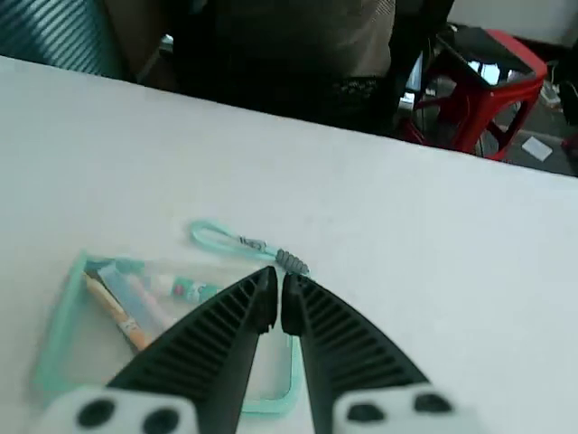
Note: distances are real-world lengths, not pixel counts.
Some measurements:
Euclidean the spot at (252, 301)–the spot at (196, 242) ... 31.5 centimeters
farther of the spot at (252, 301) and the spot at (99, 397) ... the spot at (252, 301)
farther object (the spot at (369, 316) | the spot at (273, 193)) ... the spot at (273, 193)
